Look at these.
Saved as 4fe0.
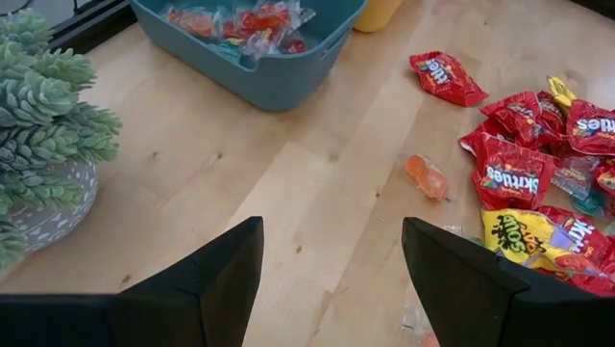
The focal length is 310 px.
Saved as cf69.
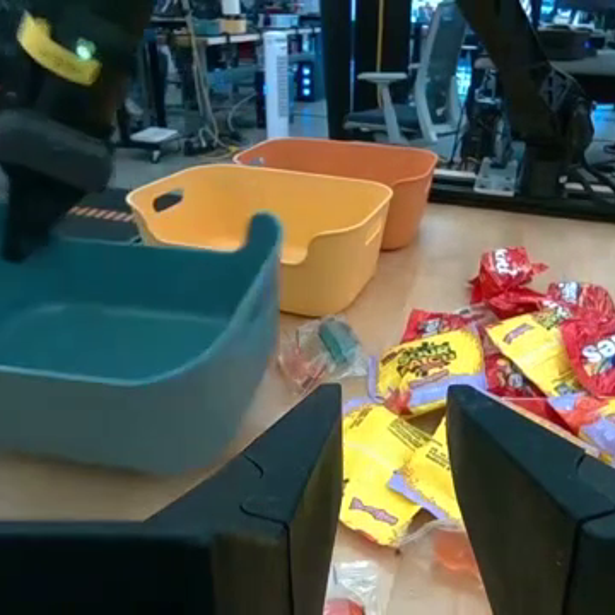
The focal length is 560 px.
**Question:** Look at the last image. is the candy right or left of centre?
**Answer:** Right

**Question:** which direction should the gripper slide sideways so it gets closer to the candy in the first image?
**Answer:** Right

